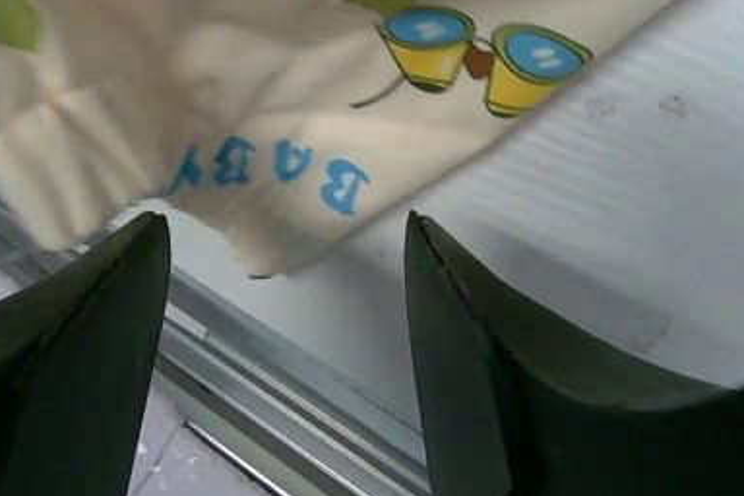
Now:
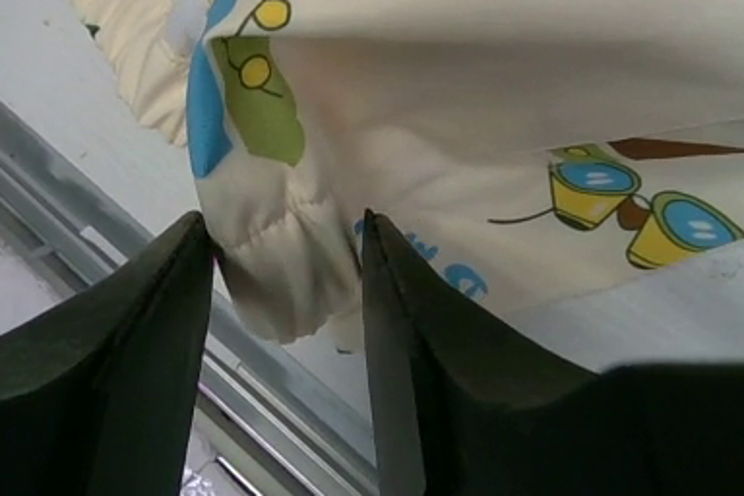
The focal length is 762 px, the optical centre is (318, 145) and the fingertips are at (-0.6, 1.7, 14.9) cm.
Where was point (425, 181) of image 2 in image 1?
[269, 80]
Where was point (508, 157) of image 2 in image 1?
[324, 24]
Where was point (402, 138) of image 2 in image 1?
[222, 35]
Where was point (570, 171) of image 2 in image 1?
[399, 28]
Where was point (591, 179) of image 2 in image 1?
[424, 32]
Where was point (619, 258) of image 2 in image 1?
[481, 112]
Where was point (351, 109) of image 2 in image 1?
[144, 8]
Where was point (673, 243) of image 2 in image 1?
[525, 80]
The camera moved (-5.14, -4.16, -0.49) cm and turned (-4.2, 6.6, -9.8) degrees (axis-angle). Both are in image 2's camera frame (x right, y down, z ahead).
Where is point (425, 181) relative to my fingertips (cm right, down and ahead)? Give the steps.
In image 1: (269, 80)
Lens distortion: small
With the camera's turn undone = (269, 80) rotated by (4.2, -6.6, 9.8) degrees = (196, 7)
Parallax in x = 196 − 425 = -229 px
Pixels from centre = 196 − 318 = -122 px
Depth = (focal length × move right − pixels from centre × move ahead) ÷ parallax = (762 × (-5.14) − (-122) × (-0.49)) ÷ (-229) = (-3916.68 − 59.78) ÷ (-229) = -3976.46 ÷ (-229) = 17.4 cm
Right of the camera = (x − centre x) × depth ÷ focal length = (425 − 318) × 17.4 ÷ 762 = 2.4 cm
Down from the camera = (y − centre y) × depth ÷ focal length = (181 − 145) × 17.4 ÷ 762 = 0.8 cm
From the fingertips = (right, down, depth) − fingertips = (2.4, 0.8, 17.4) − (-0.6, 1.7, 14.9) = (3.0, -0.9, 2.5) cm
Between the fingers? no
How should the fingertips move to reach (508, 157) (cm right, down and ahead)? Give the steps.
In image 1: (324, 24)
Lens distortion: small
With the camera's turn undone = (324, 24) rotated by (4.2, -6.6, 9.8) degrees = (262, -39)
Parallax in x = 262 − 508 = -246 px
Pixels from centre = 262 − 318 = -56 px
Depth = (focal length × move right − pixels from centre × move ahead) ÷ parallax = (762 × (-5.14) − (-56) × (-0.49)) ÷ (-246) = (-3916.68 − 27.44) ÷ (-246) = -3944.12 ÷ (-246) = 16.0 cm
Right of the camera = (x − centre x) × depth ÷ focal length = (508 − 318) × 16.0 ÷ 762 = 4.0 cm
Down from the camera = (y − centre y) × depth ÷ focal length = (157 − 145) × 16.0 ÷ 762 = 0.3 cm
From the fingertips = (right, down, depth) − fingertips = (4.0, 0.3, 16.0) − (-0.6, 1.7, 14.9) = (4.6, -1.4, 1.1) cm
Between the fingers? no
